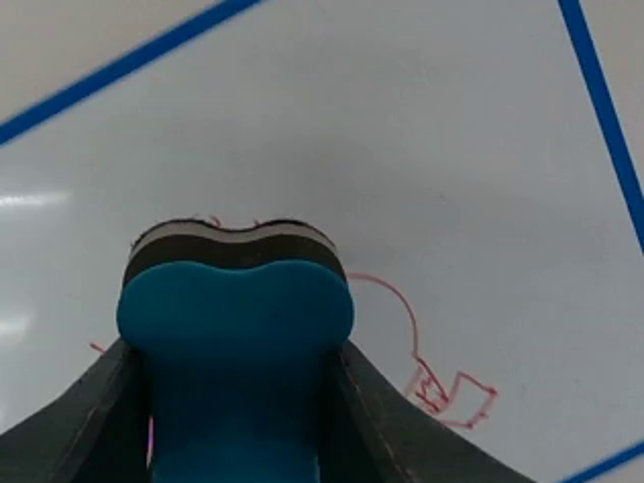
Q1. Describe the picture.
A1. A gripper holds a blue eraser with a dark and grey striped end over a glossy white surface with red marker lines and blue tape strips.

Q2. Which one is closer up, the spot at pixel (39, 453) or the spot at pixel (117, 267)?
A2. The spot at pixel (39, 453).

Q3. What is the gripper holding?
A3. A blue whiteboard eraser.

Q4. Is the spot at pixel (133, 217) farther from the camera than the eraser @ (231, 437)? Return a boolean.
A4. True

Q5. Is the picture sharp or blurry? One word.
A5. Blurry

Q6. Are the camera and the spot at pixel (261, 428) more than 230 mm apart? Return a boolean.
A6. False

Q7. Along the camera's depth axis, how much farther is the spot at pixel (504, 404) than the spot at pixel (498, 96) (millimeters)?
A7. 39 mm.

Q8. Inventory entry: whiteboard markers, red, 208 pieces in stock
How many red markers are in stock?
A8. There are 208 pieces in stock.

